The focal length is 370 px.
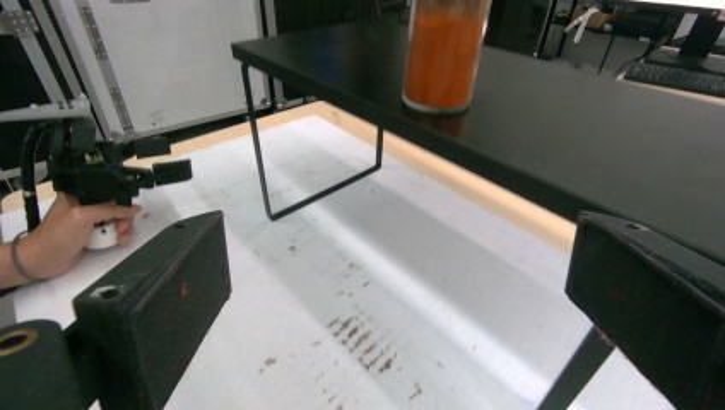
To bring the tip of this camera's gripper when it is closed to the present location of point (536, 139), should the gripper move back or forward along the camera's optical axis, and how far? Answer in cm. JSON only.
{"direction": "forward", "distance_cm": 10.1}

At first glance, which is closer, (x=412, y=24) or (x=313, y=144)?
(x=412, y=24)

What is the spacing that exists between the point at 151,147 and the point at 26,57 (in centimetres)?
141.7

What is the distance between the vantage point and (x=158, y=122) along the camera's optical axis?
1847 millimetres

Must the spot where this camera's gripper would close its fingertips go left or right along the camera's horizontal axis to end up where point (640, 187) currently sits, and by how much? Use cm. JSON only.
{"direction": "right", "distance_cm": 12.4}

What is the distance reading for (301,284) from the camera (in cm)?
40.3

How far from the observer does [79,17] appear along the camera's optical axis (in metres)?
1.46

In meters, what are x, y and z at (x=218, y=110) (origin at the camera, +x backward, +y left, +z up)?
(-2.020, 0.785, 0.514)

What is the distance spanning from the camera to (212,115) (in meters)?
2.01

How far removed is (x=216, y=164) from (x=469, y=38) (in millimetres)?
485

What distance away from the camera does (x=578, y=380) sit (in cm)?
21.2

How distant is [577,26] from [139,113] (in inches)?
112.18

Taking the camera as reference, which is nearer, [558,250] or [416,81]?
[416,81]

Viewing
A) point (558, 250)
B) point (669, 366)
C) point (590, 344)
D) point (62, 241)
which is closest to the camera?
point (669, 366)

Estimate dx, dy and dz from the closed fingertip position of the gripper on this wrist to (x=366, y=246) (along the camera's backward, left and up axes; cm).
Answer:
(-33.9, 0.3, -4.5)

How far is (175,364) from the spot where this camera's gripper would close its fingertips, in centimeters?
6.6

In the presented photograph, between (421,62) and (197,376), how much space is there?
0.31 m

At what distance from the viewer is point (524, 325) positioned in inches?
14.41

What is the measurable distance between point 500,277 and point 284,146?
0.41 metres

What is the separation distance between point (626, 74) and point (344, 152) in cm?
95.6

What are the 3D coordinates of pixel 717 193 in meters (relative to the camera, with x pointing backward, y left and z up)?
(-0.174, -0.167, 0.005)

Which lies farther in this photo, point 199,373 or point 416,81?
point 199,373

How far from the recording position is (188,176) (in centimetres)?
41.8

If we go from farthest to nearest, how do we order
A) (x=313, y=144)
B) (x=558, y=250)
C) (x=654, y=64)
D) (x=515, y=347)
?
(x=654, y=64) > (x=313, y=144) > (x=558, y=250) > (x=515, y=347)

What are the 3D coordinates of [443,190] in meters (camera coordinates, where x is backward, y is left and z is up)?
(-0.547, -0.120, 0.021)

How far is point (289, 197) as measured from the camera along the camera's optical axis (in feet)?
1.73

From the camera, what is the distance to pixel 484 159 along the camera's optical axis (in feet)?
0.65
